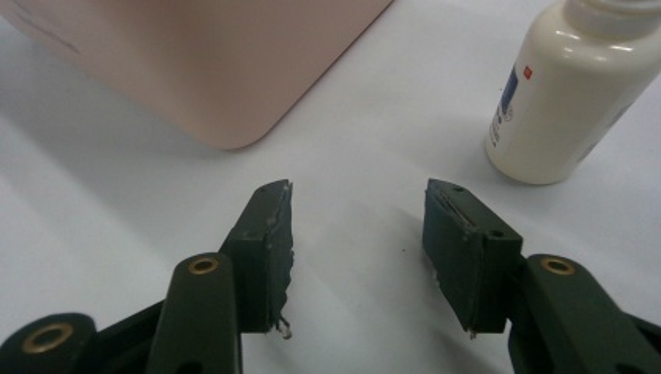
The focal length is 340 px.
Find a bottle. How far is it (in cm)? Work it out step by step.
Position in the image: (566, 92)
Edges: (525, 37), (617, 119)
Size in pixels = sqrt((617 - 525)^2 + (119 - 37)^2) = 123 px
Physical size ≈ 3.3 cm
Depth = focal length * physical size / size in pixels = 340 * 3.3 / 123 = 9.1 cm
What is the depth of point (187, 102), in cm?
11.6
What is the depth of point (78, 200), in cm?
14.7
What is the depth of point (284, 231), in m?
0.08
